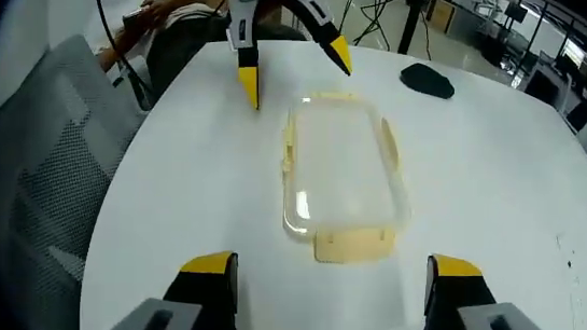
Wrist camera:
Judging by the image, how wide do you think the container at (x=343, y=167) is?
Looks like 11.6 centimetres.
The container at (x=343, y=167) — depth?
The camera is 22.3 centimetres from the container at (x=343, y=167).
